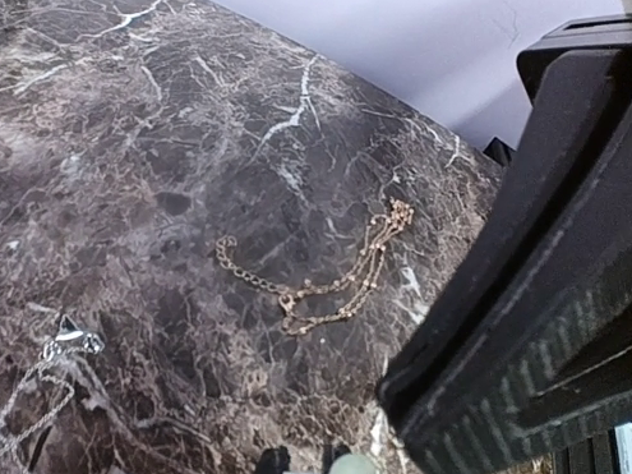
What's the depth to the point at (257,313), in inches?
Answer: 7 in
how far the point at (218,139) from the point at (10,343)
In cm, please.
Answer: 17 cm
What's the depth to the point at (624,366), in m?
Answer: 0.06 m
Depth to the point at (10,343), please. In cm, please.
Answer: 12 cm
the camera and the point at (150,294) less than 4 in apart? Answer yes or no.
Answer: No
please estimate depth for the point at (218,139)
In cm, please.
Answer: 25 cm
